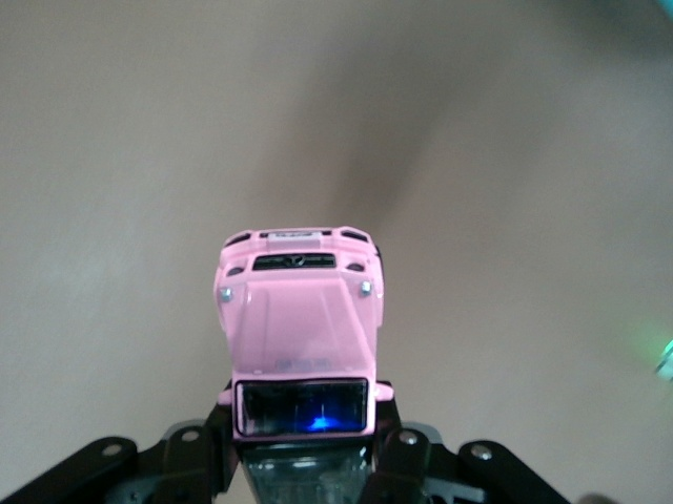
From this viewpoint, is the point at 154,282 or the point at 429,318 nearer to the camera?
the point at 154,282

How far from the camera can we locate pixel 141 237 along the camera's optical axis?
0.330 metres

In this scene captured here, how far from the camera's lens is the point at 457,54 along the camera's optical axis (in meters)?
0.347

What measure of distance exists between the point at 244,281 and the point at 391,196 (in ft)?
0.891

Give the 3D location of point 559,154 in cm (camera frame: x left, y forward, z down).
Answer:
(-22.0, 40.2, -9.9)

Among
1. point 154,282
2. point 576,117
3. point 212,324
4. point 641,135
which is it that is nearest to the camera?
point 154,282

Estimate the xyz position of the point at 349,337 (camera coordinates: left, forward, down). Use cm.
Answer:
(-0.3, 12.3, 2.5)

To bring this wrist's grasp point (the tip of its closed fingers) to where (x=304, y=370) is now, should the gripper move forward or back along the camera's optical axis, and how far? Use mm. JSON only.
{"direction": "back", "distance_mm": 37}

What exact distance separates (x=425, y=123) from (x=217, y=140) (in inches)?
7.03

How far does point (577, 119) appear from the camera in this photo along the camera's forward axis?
39.5cm

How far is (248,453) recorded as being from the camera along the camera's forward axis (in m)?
0.127

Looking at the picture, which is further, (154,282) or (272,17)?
(154,282)

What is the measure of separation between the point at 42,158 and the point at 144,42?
0.372 ft

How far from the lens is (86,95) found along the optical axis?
0.292 meters

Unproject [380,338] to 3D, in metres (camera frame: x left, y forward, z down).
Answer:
(-0.042, 0.414, 0.087)

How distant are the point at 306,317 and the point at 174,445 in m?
0.051

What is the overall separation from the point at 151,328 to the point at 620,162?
0.492 metres

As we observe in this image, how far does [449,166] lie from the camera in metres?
0.377

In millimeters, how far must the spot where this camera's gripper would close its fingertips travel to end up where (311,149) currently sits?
232

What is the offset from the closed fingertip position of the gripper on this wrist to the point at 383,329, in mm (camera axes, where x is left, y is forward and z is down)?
(-55, 248, 17)

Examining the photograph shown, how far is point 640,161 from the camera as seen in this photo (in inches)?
16.86

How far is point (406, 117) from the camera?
1.159ft

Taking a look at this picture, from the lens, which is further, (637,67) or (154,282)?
(637,67)

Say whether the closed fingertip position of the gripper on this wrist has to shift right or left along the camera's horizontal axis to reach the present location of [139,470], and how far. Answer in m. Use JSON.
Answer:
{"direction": "left", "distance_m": 0.043}

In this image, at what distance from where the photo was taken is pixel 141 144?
0.310 metres

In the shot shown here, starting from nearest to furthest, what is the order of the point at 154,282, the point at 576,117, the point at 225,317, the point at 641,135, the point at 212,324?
the point at 225,317
the point at 154,282
the point at 212,324
the point at 576,117
the point at 641,135

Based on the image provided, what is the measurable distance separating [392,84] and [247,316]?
0.283 m
